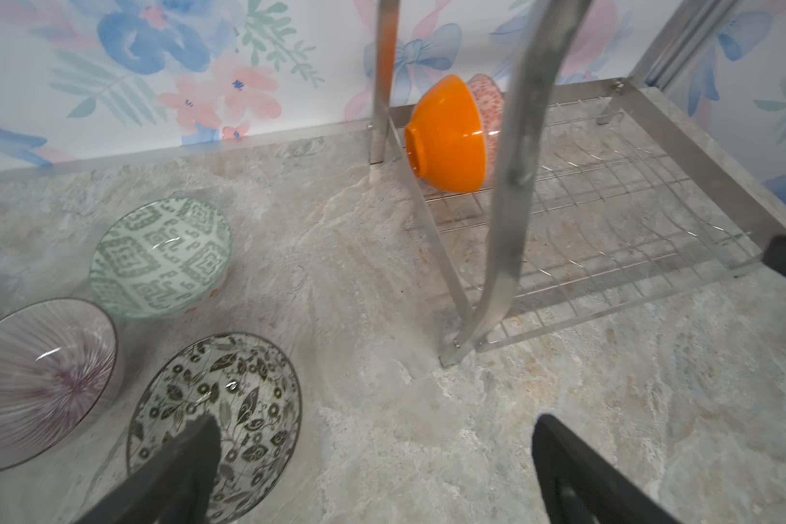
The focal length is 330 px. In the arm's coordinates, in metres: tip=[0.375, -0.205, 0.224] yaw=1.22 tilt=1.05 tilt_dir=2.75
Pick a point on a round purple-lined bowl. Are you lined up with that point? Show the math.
Round purple-lined bowl: pixel (23, 384)
Going straight down, the gripper lands at: (358, 461)
Gap right in the picture ≈ -0.275 m
Gap up in the picture ≈ 0.051 m
Picture right, in the arm's axes = (cos(yaw), sin(yaw)) = (cos(1.22), sin(1.22)) = (0.344, 0.939)
Picture up, in the arm's axes = (-sin(yaw), cos(yaw)) = (-0.939, 0.344)
Move = gap right · picture right + gap up · picture up = -0.275 · (0.344, 0.939) + 0.051 · (-0.939, 0.344) = (-0.142, -0.241) m
New position = tip + move = (0.375, -0.205) + (-0.142, -0.241) = (0.233, -0.446) m
Length of the move = √((-0.142)² + (-0.241)²) = 0.280 m
Lined up (within 0.02 m)? 0.280 ≥ 0.02, so no
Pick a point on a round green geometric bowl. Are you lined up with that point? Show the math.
Round green geometric bowl: pixel (161, 256)
Going straight down, the gripper lands at: (358, 461)
Gap right in the picture ≈ -0.210 m
Gap up in the picture ≈ 0.170 m
Picture right, in the arm's axes = (cos(yaw), sin(yaw)) = (cos(1.22), sin(1.22)) = (0.344, 0.939)
Picture up, in the arm's axes = (-sin(yaw), cos(yaw)) = (-0.939, 0.344)
Move = gap right · picture right + gap up · picture up = -0.210 · (0.344, 0.939) + 0.170 · (-0.939, 0.344) = (-0.232, -0.139) m
New position = tip + move = (0.375, -0.205) + (-0.232, -0.139) = (0.143, -0.344) m
Length of the move = √((-0.232)² + (-0.139)²) = 0.270 m
Lined up (within 0.02 m)? 0.270 ≥ 0.02, so no
